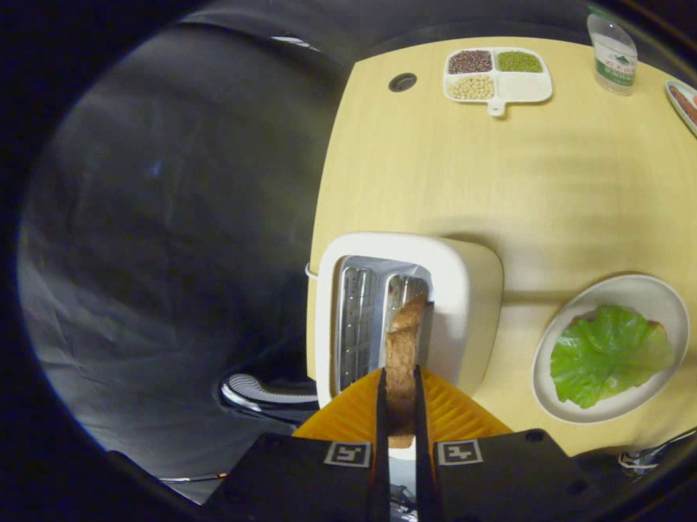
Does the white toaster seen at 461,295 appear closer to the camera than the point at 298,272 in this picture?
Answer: Yes
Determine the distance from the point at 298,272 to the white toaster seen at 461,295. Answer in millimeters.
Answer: 632 millimeters or so.
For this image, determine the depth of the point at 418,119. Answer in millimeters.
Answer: It's about 339 millimeters away.
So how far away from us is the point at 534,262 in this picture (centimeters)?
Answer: The point at 534,262 sits about 23.9 centimeters away.
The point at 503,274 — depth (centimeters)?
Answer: Depth: 26.3 centimeters.
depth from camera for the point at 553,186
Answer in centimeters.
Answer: Its depth is about 21.9 centimeters.
